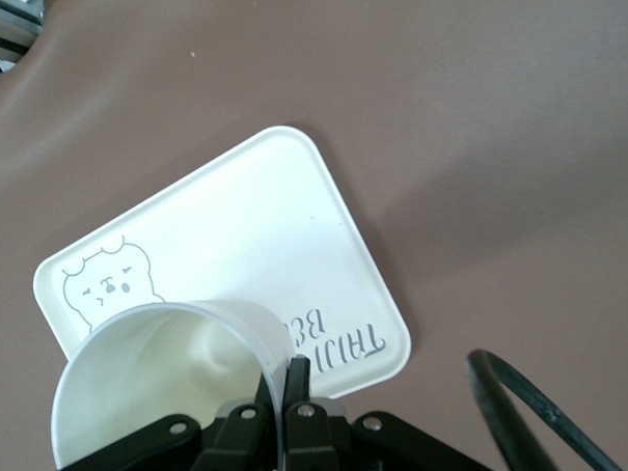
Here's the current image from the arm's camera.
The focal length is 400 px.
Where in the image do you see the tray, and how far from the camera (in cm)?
(260, 221), 33.6 centimetres
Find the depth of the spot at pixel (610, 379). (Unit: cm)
About 30.0 centimetres
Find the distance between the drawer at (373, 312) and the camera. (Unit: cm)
This photo doesn't show any drawer.
